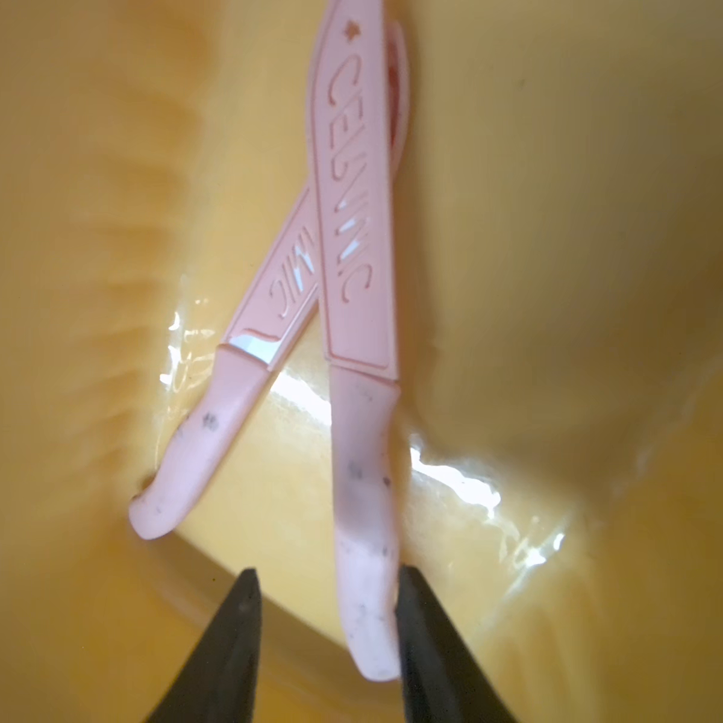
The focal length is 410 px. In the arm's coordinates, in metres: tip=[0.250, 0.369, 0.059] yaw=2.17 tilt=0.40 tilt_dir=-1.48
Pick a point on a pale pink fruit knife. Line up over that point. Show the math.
Pale pink fruit knife: at (329, 257)
Where the gripper would land: (348, 558)
Offset right in the picture ≈ -0.010 m
Offset up in the picture ≈ 0.071 m
Picture right, in the arm's axes = (cos(yaw), sin(yaw)) = (cos(2.17), sin(2.17)) = (-0.564, 0.826)
Picture up, in the arm's axes = (-sin(yaw), cos(yaw)) = (-0.826, -0.564)
Move = offset right · picture right + offset up · picture up = -0.010 · (-0.564, 0.826) + 0.071 · (-0.826, -0.564) = (-0.053, -0.048) m
Target = tip + move = (0.250, 0.369) + (-0.053, -0.048) = (0.197, 0.321) m
Length of the move = √((-0.053)² + (-0.048)²) = 0.072 m
Lined up before moving (within 0.02 m)? 0.072 ≥ 0.02, so no
